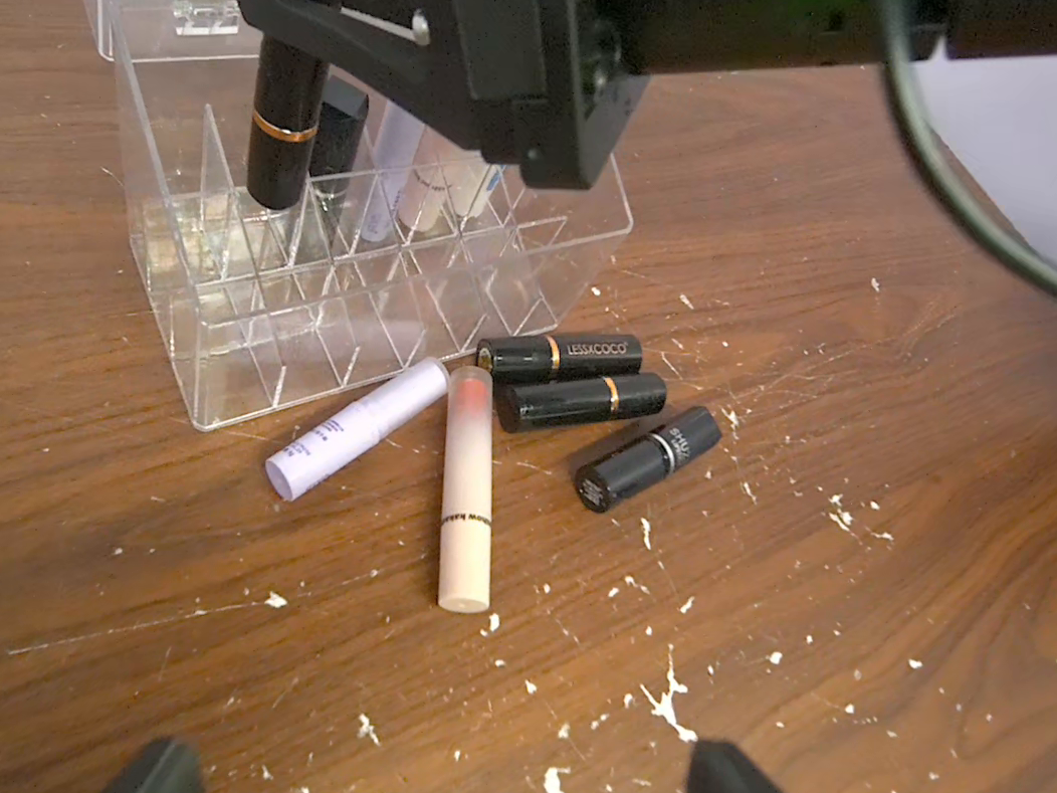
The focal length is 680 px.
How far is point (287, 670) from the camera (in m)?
0.23
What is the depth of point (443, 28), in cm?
13.1
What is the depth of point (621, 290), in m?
0.37
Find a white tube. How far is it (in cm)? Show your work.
Position in the image: (370, 420)
Edge pixels: (273, 485), (444, 370)
Size in the image = sqrt((444 - 273)^2 + (485 - 370)^2) = 206 px
Real size: about 8.2 cm
Depth = focal length * real size / size in the image = 680 * 8.2 / 206 = 27.1 cm
